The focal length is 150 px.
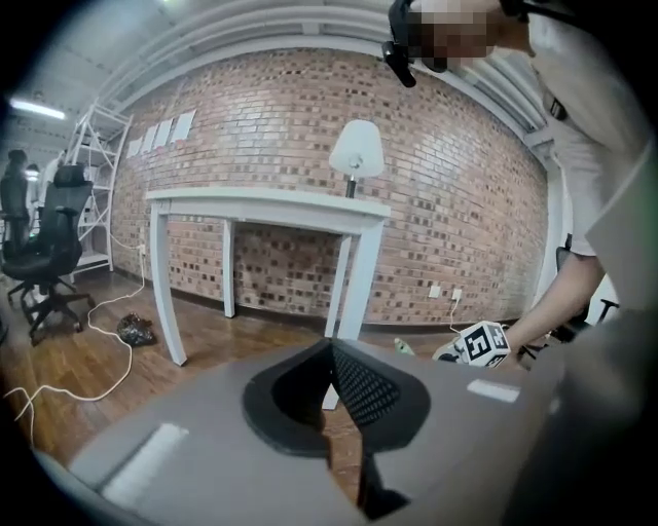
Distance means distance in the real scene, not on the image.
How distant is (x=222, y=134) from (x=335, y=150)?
3.309 ft

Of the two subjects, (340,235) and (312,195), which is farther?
(340,235)

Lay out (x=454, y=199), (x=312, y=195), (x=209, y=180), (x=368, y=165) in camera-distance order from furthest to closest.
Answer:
(x=454, y=199) → (x=209, y=180) → (x=368, y=165) → (x=312, y=195)

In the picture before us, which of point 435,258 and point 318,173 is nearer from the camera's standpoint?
point 318,173

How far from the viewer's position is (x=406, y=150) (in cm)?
86.6

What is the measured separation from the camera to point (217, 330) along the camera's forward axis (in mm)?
814

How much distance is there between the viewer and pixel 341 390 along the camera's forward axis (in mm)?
87

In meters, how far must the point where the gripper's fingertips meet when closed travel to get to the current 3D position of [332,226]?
0.300

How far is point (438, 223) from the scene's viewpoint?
963 mm

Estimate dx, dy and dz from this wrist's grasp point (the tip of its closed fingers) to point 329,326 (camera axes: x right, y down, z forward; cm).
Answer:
(0.0, 36.4, 85.2)

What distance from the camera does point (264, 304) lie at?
103.0 cm

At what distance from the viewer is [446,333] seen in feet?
3.680

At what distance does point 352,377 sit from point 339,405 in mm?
697

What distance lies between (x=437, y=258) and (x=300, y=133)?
1.292 m

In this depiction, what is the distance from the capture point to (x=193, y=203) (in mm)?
360

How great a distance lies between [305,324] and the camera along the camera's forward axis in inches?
41.44

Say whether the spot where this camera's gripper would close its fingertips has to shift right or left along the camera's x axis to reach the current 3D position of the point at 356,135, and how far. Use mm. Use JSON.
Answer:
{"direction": "right", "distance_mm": 91}

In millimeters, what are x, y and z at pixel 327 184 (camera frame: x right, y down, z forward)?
(-5, -483, 904)

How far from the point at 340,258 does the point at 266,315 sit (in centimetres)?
67.1

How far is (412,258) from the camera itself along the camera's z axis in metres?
1.002

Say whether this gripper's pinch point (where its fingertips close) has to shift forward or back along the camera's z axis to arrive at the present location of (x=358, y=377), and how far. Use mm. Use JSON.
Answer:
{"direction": "back", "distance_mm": 37}

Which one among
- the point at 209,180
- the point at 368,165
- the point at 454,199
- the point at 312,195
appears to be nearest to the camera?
the point at 312,195

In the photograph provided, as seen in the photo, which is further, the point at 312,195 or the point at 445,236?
the point at 445,236

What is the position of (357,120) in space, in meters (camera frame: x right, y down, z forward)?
(0.107, -0.524, 0.451)

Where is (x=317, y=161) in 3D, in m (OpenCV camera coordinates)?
(-0.070, -0.632, 0.875)

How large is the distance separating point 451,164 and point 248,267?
168.1 cm

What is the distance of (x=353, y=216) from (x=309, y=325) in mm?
910
